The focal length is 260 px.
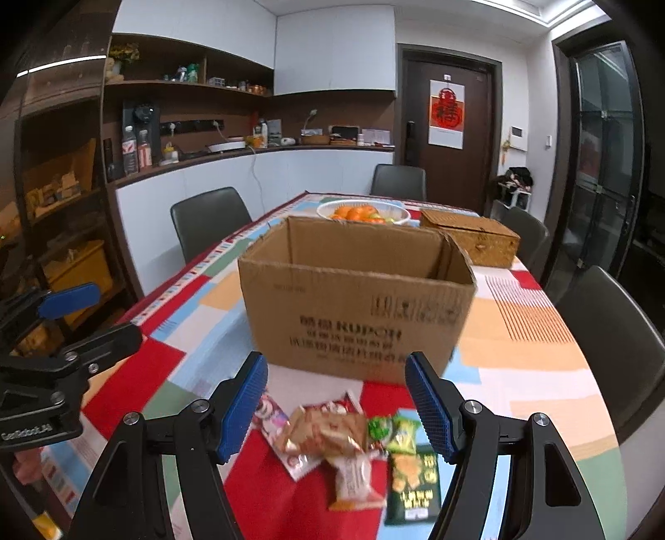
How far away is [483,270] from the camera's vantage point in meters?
0.552

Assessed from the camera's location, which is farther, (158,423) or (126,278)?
(126,278)

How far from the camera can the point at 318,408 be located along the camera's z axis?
24.9 cm

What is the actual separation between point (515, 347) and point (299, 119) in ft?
7.977

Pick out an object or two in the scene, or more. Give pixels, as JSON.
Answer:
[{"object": "fruit basket", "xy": [364, 214]}]

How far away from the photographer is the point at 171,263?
103.9 cm

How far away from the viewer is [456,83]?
1.623 m

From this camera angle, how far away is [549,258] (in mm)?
1455

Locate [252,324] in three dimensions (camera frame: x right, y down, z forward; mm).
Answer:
(-96, 43, 281)

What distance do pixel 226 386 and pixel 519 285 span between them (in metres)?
0.622

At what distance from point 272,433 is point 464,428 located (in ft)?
0.703

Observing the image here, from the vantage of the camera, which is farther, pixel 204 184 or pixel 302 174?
pixel 302 174

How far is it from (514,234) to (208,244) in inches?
39.99

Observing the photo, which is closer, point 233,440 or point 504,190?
point 233,440

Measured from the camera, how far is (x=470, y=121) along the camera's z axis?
1791mm

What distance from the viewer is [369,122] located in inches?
74.68

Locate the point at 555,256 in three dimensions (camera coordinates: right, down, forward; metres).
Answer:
(1.642, -0.227, 1.394)

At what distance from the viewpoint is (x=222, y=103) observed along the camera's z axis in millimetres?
1505
